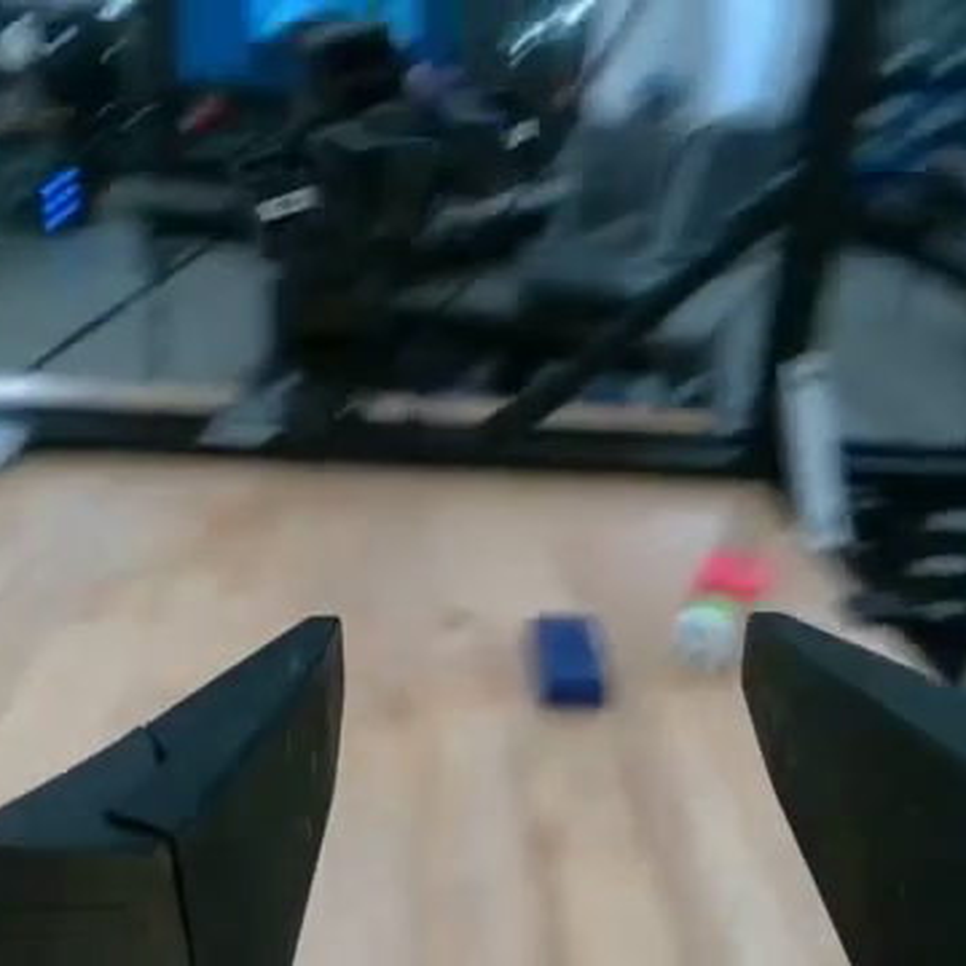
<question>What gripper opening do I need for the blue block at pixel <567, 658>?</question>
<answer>3.7 cm</answer>
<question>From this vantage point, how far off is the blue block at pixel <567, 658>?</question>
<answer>43.4 cm</answer>
